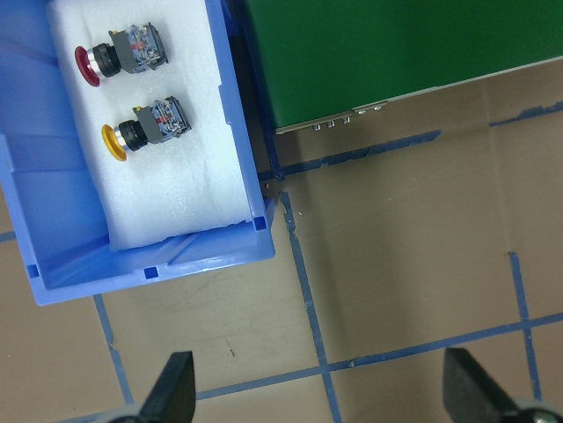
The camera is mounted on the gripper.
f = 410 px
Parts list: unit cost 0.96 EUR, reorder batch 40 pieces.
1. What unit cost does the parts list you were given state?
The parts list states a unit cost of 0.96 EUR.
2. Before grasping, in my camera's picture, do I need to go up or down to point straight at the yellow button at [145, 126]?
Up.
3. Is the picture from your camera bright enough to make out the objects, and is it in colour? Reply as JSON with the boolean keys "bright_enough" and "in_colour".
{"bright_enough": true, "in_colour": true}
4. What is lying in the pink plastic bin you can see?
The bin is blue; it holds two push-button switches.
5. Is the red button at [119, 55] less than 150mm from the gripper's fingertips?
No.
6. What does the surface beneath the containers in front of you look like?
Brown, cardboard-like, with a grid of blue tape lines
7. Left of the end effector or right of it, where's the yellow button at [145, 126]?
Left.
